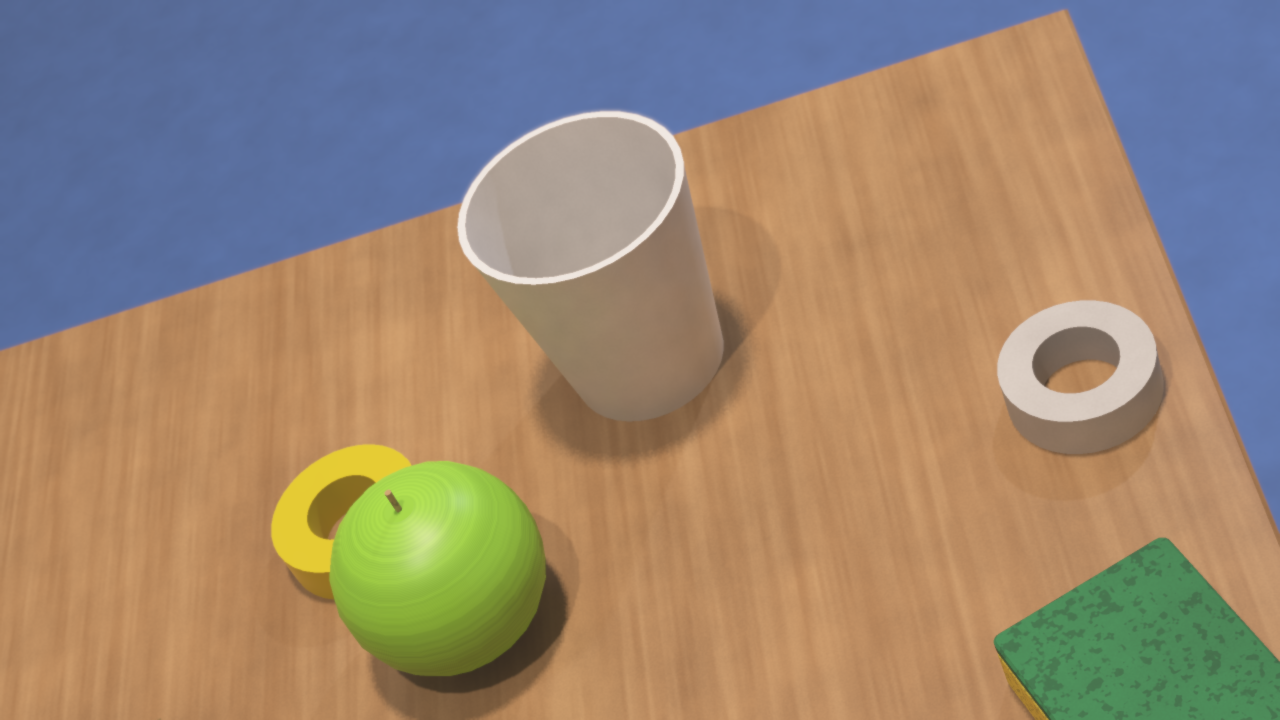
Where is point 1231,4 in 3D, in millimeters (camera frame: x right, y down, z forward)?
(621, -373, 2182)

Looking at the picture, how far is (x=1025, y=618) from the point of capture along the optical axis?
2.244ft

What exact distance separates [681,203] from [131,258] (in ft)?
6.053

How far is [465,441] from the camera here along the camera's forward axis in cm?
85.8

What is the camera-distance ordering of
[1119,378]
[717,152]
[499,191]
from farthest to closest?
[717,152]
[499,191]
[1119,378]

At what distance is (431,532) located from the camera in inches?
28.84

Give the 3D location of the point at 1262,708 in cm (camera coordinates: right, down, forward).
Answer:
(19.0, 10.7, 63.6)

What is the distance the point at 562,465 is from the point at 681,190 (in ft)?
0.427

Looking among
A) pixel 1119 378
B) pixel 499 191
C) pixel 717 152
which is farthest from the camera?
pixel 717 152

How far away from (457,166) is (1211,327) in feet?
3.009

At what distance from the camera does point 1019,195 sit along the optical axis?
84.8 cm

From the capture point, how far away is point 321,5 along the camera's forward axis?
2.733 m

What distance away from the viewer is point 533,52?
2.517 metres

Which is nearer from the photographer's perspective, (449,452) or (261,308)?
(449,452)

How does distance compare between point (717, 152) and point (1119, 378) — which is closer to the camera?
point (1119, 378)

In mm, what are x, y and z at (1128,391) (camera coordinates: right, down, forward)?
(174, 11, 741)

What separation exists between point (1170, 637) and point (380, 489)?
11.09 inches

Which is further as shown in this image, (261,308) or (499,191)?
(261,308)

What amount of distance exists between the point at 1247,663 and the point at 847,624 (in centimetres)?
14.6

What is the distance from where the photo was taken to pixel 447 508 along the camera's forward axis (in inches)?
29.06

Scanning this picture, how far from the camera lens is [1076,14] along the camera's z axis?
7.379 feet

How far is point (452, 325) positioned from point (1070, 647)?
13.40 inches

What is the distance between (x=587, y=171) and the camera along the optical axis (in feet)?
2.720
